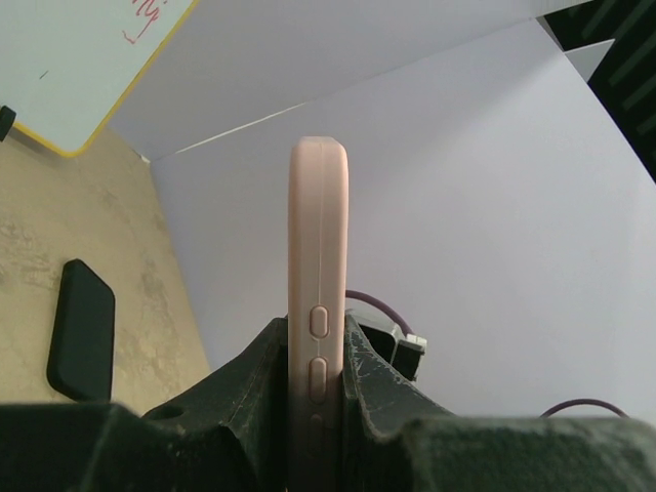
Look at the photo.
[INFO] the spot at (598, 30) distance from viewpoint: 232.0 cm
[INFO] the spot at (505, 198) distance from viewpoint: 86.0 cm
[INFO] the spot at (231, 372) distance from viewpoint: 9.4 cm
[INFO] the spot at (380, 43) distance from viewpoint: 87.2 cm
